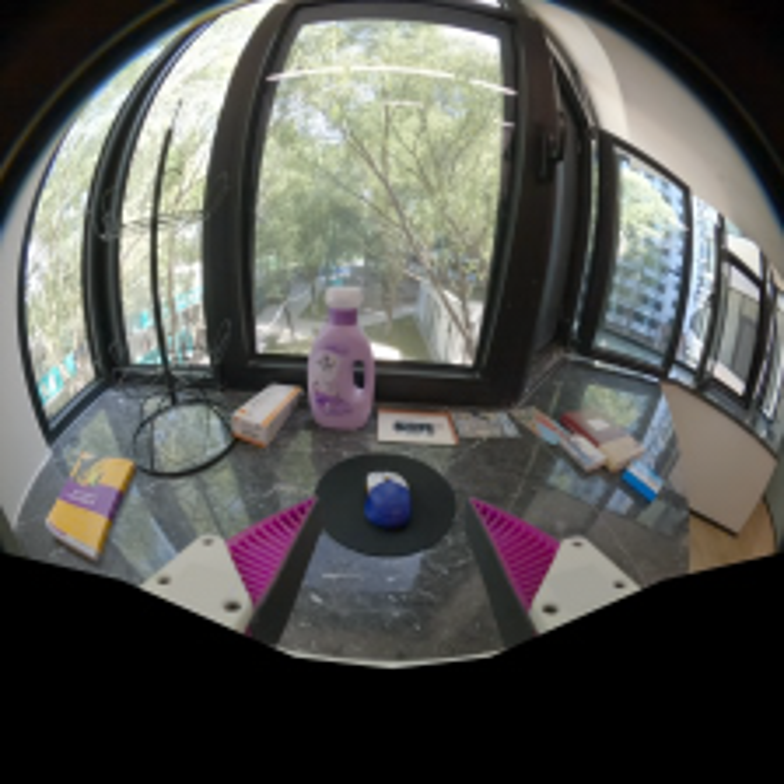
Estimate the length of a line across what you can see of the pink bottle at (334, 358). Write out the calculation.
True size ≈ 11.6 cm
Opposite edges: (309, 358), (372, 358)
Apparent size = 372 - 309 = 63 px
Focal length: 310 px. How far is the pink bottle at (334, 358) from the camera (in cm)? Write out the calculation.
Distance = focal length * true size / apparent size = 310 * 11.6 / 63 = 57.1 cm
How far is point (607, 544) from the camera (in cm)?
35.9
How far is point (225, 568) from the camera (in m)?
0.078
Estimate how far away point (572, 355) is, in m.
1.195
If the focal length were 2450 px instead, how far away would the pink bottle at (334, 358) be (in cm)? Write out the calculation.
Distance = focal length * true size / apparent size = 2450 * 11.6 / 63 = 451.1 cm
